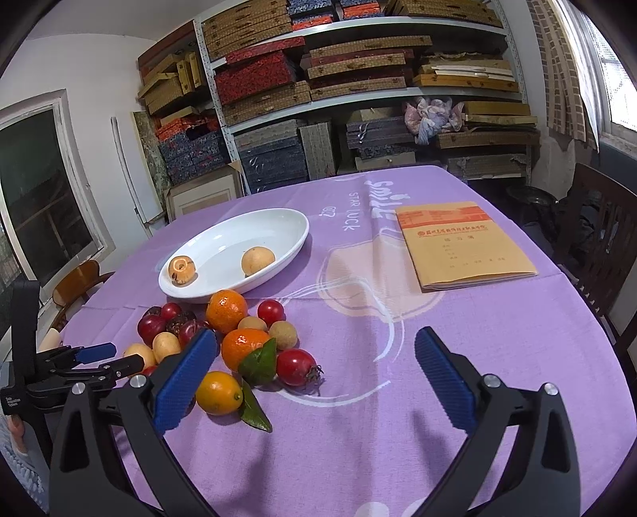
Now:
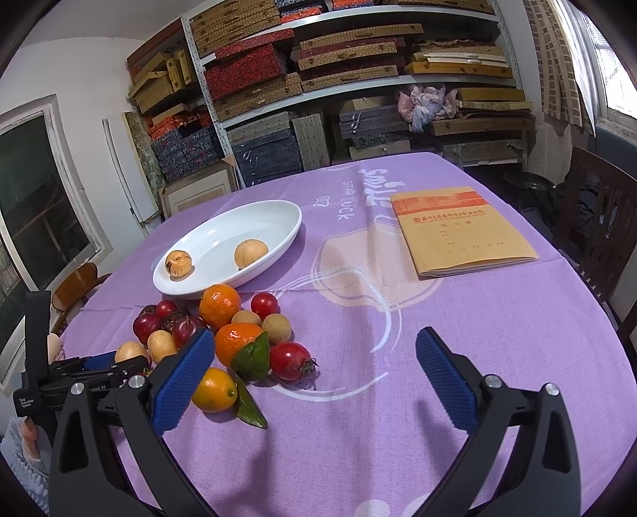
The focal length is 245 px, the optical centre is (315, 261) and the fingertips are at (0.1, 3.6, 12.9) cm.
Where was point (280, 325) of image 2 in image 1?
[286, 332]
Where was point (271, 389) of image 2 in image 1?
[276, 394]
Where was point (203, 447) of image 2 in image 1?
[205, 448]
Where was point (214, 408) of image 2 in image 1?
[219, 410]
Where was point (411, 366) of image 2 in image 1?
[412, 375]
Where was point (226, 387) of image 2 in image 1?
[232, 390]
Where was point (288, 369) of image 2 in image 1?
[295, 375]
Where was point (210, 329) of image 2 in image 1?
[215, 333]
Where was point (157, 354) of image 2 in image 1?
[162, 355]
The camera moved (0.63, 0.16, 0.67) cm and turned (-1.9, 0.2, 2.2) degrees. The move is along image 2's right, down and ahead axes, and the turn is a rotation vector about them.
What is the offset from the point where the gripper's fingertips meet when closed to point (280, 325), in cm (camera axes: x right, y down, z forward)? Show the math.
In image 1: (286, 332)
Lens distortion: small
With the camera's turn undone = (286, 332) rotated by (1.9, -0.2, -2.2) degrees = (288, 324)
Shift in x = 288 - 280 = 8 px, too small to triangulate
Depth ~ 20.4 cm
Right of the camera ~ -3.0 cm
Down from the camera ~ 5.5 cm
Offset = (right, down, depth) - fingertips = (-3.0, 5.5, 20.4) - (0.1, 3.6, 12.9) = (-3.1, 1.9, 7.5) cm
If I closed now, would that point be between the fingertips? no
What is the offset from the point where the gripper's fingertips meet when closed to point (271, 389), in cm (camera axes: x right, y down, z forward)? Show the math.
In image 1: (276, 394)
Lens distortion: large, but it mostly cancels out here
With the camera's turn undone = (276, 394) rotated by (1.9, -0.2, -2.2) degrees = (281, 385)
Shift in x = 281 - 271 = 10 px
Pixels from centre = 281 - 315 = -34 px
Depth = (focal length * move right - pixels from centre * move ahead) / shift = (245 * 0.63 - (-34) * 0.67) / 10 = (154.35 - (-22.78)) / 10 = 177.13 / 10 = 17.7 cm
Right of the camera ~ -3.5 cm
Down from the camera ~ 10.4 cm
Offset = (right, down, depth) - fingertips = (-3.5, 10.4, 17.7) - (0.1, 3.6, 12.9) = (-3.6, 6.8, 4.8) cm
If I closed now, would that point be between the fingertips? no
